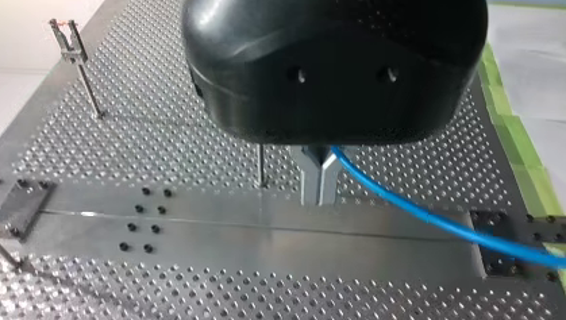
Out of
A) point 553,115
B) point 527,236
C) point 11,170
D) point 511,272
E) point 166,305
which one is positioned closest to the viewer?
point 166,305

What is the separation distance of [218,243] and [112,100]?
13.73 inches

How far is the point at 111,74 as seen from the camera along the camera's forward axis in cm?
75.9

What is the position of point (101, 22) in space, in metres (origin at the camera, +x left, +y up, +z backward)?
(0.384, 0.293, -0.887)

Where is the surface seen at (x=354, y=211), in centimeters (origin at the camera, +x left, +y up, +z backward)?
(-9.8, -7.1, -56.2)

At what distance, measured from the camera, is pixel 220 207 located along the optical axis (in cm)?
56.2

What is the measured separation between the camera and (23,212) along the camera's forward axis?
0.544m

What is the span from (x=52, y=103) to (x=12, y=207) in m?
0.223

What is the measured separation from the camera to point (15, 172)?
1.955 ft

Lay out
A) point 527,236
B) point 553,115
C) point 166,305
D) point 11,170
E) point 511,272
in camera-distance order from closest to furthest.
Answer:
point 166,305 → point 511,272 → point 527,236 → point 11,170 → point 553,115

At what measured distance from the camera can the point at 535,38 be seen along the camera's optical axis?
2.920ft

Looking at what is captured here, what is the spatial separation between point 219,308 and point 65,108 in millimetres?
448

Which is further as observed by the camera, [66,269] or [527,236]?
[527,236]

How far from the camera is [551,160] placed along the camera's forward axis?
63.5cm

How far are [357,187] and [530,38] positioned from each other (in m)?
0.599

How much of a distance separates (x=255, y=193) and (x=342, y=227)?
130 mm

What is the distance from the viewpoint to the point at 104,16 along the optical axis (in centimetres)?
90.2

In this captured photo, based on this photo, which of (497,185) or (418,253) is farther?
(497,185)

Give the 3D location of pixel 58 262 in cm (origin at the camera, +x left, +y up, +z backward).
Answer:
(27.2, -12.5, -50.1)

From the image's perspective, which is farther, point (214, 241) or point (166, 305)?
point (214, 241)

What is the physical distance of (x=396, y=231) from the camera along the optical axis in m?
0.540

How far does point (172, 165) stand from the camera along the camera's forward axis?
2.010ft

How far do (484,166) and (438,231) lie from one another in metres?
0.154
